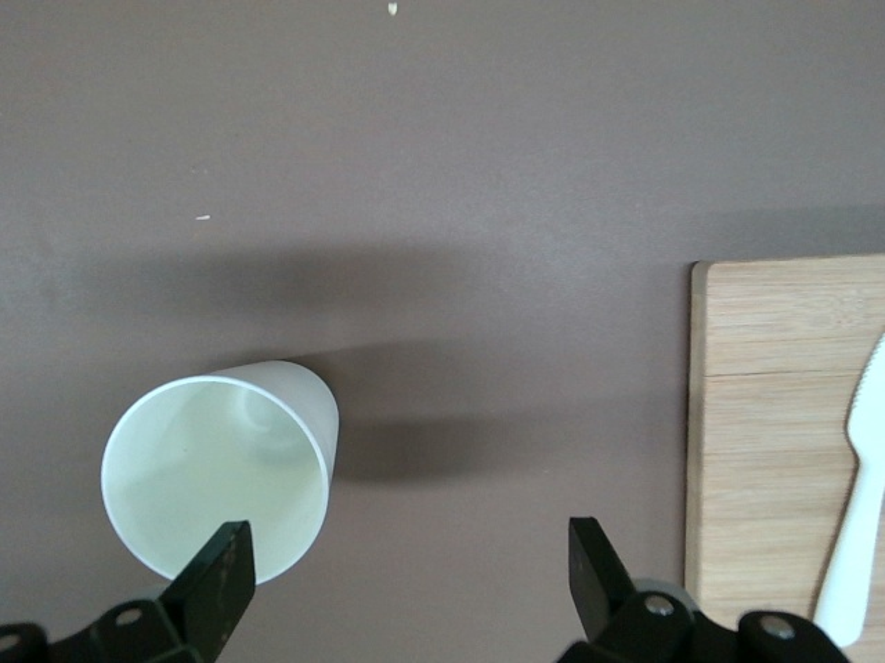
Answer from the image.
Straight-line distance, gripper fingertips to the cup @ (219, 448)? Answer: 4.8 inches
